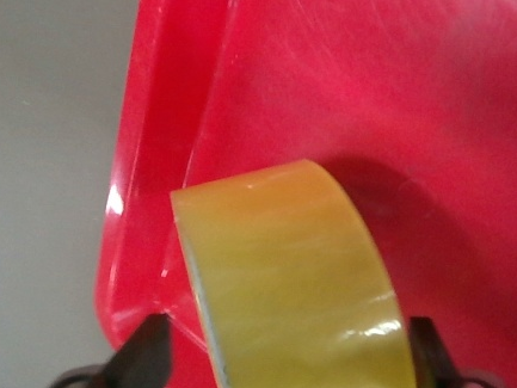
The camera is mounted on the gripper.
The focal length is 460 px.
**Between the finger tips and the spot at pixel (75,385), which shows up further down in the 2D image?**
the spot at pixel (75,385)

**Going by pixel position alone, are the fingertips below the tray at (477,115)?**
yes

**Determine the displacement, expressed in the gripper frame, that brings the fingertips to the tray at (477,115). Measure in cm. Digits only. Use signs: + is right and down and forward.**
(+6.5, -7.7, +0.8)

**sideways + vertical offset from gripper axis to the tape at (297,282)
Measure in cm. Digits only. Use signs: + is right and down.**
(+0.3, -2.8)

